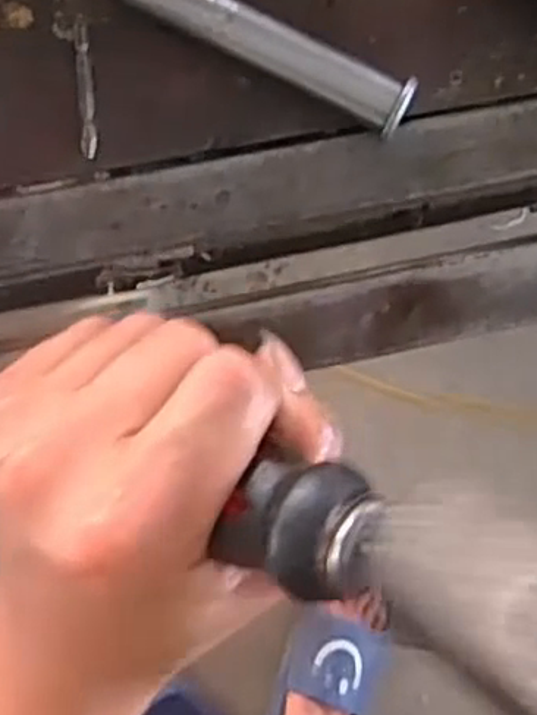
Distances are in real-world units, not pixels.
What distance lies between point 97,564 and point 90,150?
0.765 ft

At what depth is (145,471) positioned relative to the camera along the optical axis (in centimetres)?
21.2

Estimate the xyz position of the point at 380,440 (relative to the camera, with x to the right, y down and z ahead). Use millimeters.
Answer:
(151, 106, 1273)

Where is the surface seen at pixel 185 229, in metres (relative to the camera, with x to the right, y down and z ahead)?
(-0.037, -0.057, 0.404)

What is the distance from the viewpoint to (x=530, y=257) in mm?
401

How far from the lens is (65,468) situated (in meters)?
0.217

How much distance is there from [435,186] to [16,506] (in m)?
0.253

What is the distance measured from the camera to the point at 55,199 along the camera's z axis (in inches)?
15.75

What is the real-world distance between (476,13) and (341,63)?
7.6cm

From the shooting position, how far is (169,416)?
0.218m

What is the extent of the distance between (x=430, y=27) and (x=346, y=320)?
0.137 metres

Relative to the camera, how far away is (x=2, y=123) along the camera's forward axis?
40.0 cm

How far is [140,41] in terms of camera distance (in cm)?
39.5

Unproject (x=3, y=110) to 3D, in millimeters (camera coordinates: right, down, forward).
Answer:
(-117, -110, 399)

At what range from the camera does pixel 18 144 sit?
39.9cm

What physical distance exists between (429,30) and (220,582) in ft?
0.888

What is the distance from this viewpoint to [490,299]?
0.403 meters
